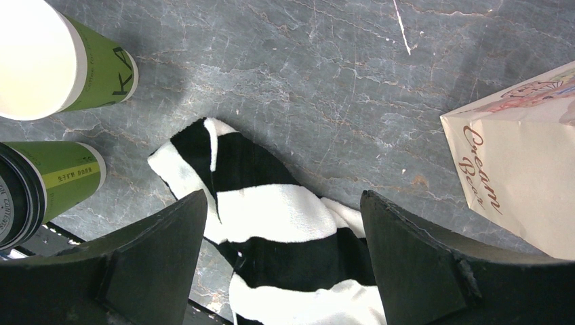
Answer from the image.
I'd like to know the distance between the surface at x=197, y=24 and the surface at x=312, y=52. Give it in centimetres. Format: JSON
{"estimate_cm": 12.1}

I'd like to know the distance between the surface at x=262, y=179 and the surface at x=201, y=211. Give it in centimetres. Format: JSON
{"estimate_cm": 14.7}

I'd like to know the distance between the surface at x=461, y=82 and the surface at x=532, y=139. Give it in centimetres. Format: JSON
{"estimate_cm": 12.8}

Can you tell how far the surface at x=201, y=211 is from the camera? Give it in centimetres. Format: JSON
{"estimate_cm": 13.9}

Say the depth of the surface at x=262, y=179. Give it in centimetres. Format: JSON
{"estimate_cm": 28.5}

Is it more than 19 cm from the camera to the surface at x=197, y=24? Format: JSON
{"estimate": true}

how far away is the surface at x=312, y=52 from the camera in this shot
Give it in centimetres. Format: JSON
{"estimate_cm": 29.9}

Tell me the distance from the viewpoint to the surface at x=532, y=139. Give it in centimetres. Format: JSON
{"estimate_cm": 19.5}

